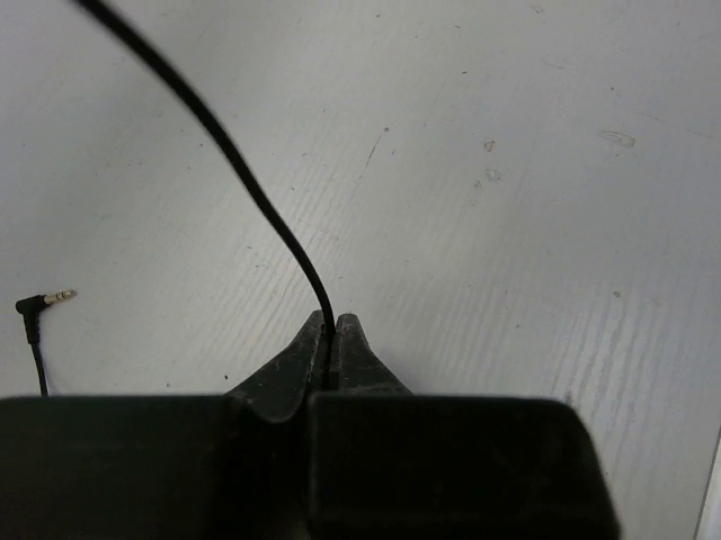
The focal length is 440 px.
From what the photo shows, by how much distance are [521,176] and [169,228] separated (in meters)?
0.167

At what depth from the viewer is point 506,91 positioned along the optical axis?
200 mm

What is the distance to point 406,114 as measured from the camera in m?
0.209

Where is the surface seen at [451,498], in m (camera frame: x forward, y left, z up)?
(0.030, -0.007, -0.015)

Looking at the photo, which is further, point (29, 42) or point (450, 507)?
point (29, 42)

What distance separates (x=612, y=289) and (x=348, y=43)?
17.5 centimetres

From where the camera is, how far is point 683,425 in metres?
0.146

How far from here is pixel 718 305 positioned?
0.506ft

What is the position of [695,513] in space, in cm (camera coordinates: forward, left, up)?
(13.8, -10.8, -7.5)

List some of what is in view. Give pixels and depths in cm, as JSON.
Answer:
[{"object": "white table", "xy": [507, 225], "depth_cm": 18.1}, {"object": "plug", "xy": [51, 299], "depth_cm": 22.0}]

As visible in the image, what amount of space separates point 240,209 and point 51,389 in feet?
0.404

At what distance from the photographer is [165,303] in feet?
0.679

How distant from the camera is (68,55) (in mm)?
283

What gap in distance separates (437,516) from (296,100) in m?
0.227

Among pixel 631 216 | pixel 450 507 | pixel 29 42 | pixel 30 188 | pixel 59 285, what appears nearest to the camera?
pixel 450 507

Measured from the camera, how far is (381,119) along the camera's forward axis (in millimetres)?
211

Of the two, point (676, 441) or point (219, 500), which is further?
point (676, 441)

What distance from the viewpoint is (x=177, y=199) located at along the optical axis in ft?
0.737
